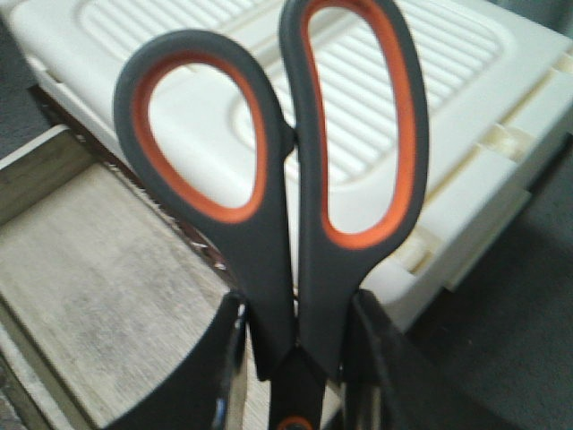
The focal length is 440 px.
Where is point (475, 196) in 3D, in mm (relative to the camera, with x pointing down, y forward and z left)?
(-4, 215, -91)

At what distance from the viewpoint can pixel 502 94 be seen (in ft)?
0.832

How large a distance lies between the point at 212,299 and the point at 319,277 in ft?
0.794

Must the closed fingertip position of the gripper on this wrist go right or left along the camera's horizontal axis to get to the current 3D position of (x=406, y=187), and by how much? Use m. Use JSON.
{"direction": "right", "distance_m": 0.028}

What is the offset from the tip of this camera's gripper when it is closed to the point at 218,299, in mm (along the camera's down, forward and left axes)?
(40, 219, 56)

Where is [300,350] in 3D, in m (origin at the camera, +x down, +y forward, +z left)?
(0.037, 0.113, -0.003)

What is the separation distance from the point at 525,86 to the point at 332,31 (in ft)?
0.403

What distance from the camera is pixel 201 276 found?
34.8 centimetres

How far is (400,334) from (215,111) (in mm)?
181

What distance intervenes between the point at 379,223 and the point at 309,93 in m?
0.037

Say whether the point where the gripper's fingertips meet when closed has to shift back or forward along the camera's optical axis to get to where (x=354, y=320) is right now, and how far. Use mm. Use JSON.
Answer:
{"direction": "back", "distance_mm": 19}

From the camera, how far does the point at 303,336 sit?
0.111 metres

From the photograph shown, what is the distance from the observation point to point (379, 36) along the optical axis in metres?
0.108

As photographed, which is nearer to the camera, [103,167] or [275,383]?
[275,383]

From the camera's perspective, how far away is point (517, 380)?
0.330 meters

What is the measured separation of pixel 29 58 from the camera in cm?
31.6

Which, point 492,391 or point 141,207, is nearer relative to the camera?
point 492,391

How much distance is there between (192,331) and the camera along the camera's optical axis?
0.323m

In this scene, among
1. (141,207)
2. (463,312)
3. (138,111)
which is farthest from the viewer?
(141,207)

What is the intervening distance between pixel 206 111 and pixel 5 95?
1.299 feet

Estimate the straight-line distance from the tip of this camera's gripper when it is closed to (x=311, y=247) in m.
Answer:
0.023

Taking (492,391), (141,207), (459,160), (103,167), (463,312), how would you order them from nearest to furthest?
(459,160)
(492,391)
(463,312)
(141,207)
(103,167)

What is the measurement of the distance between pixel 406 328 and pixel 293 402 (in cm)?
14.9

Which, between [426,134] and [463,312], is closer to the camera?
[426,134]

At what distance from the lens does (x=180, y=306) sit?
1.093 ft

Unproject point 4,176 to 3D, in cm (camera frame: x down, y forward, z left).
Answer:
(-2.3, 36.1, 23.2)

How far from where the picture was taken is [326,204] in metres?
0.108
